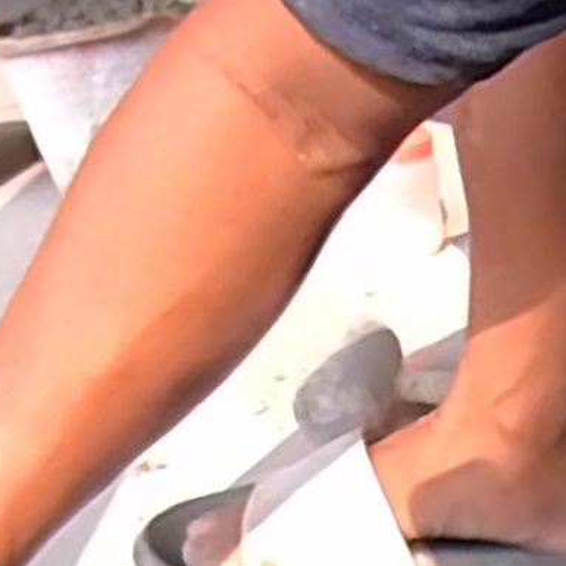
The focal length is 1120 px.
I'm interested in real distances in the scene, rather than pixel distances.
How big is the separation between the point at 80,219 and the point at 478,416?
0.906 feet

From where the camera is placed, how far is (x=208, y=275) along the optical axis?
325mm

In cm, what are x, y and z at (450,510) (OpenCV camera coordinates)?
(8.0, 11.0, 54.2)

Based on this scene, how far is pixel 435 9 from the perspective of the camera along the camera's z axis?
0.277m

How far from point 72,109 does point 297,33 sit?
834 millimetres

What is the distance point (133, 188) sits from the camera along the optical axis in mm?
318

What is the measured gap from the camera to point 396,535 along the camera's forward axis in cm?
55.1

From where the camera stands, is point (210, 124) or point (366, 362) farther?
point (366, 362)

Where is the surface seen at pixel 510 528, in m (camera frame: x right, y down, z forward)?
(0.110, 0.119, 0.548)

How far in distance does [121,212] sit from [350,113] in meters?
0.071

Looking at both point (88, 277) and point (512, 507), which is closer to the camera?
point (88, 277)

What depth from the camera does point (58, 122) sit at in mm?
1127

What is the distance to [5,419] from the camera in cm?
33.5

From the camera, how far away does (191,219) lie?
1.044 ft

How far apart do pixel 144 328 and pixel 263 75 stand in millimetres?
80

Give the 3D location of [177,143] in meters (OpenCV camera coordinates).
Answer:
(-0.030, -0.039, 0.315)

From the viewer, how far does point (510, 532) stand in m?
0.548

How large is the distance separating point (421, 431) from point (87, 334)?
26.7 cm

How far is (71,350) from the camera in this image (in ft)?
1.073

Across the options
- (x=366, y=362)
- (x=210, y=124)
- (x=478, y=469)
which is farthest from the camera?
(x=366, y=362)

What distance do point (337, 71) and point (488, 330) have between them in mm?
252

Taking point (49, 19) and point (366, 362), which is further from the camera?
point (49, 19)

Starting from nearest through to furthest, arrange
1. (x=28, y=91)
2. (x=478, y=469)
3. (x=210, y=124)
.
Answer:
(x=210, y=124) < (x=478, y=469) < (x=28, y=91)
